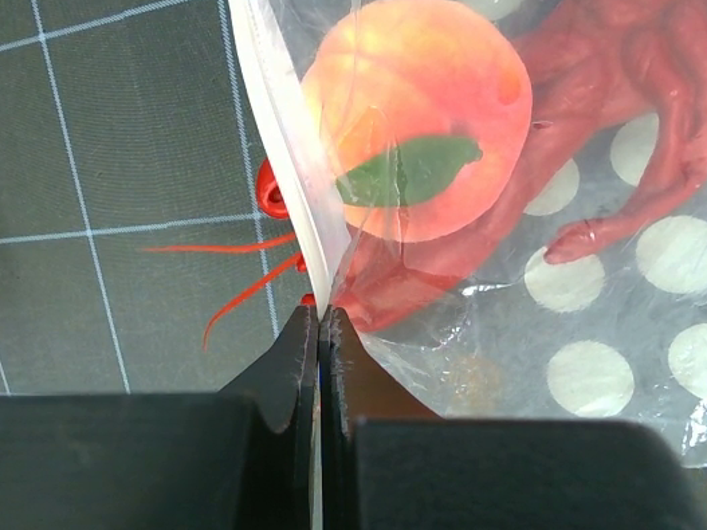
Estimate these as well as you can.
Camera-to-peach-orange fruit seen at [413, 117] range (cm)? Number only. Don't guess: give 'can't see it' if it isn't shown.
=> 21.2
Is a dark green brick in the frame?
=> no
